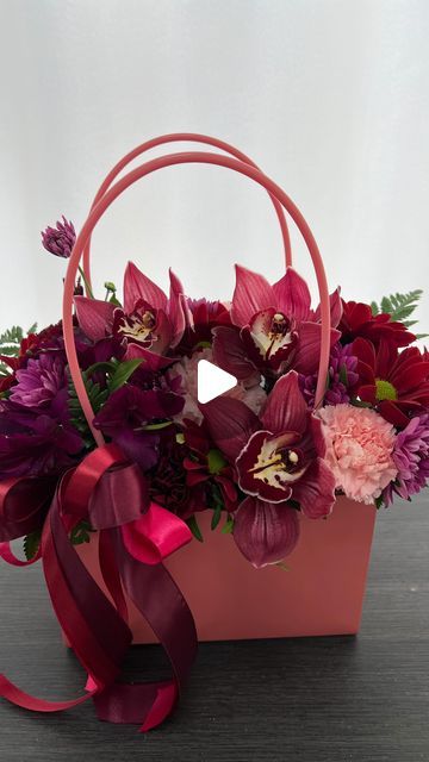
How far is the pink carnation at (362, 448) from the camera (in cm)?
47.6
